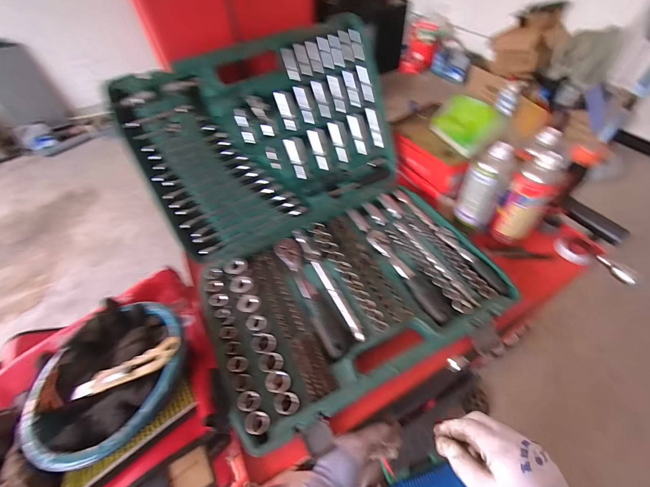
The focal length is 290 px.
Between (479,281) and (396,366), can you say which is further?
(479,281)

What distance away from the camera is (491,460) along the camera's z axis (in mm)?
295

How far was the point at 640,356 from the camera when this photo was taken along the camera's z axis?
4.512 ft

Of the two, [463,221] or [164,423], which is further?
[463,221]

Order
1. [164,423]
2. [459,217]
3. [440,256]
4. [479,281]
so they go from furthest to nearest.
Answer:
[459,217] > [440,256] > [479,281] > [164,423]

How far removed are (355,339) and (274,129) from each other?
1.298 ft

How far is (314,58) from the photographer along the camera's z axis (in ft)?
1.734

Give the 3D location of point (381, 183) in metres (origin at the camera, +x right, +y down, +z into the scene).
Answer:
(0.124, -0.132, 0.634)

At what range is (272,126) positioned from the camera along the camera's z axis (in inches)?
20.96

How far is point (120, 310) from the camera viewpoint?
461mm

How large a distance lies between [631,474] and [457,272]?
151.1cm

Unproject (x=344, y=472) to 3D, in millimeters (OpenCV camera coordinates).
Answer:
(28, 328, 414)

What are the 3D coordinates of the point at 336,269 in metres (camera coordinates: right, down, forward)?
(0.020, 0.045, 0.511)

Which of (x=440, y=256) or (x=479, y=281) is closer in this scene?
(x=479, y=281)

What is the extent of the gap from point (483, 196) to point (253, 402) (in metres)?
0.489

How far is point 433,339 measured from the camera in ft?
1.365

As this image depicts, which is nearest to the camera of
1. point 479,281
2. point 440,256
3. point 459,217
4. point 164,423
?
point 164,423

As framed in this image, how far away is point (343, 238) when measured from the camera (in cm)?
54.6

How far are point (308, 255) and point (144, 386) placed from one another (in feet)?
1.019

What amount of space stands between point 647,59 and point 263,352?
268.0cm

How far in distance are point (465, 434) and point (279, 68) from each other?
1.987 feet

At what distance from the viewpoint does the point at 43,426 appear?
373 mm

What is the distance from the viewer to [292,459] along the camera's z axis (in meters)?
0.383
